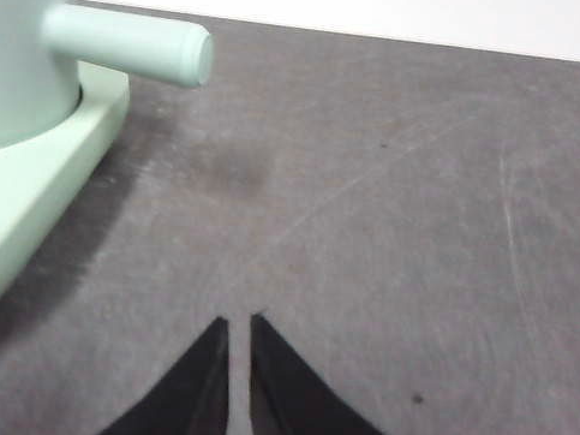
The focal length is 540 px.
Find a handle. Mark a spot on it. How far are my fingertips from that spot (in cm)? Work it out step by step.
Where the fingertips would meet: pixel (242, 335), depth ≈ 12.3 cm
Handle: pixel (162, 49), depth ≈ 26.5 cm
Forward = object depth - fingertip depth = 26.5 - 12.3 = 14.2 cm
Right of the fingertips ≈ -3.8 cm
Down from the fingertips ≈ -10.5 cm
Distance = √(forward² + right² + down²) = √(14.2² + (-3.8)² + (-10.5)²) = 18.1 cm
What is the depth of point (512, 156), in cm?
45.5
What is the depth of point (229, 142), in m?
0.432
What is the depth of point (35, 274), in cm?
29.1
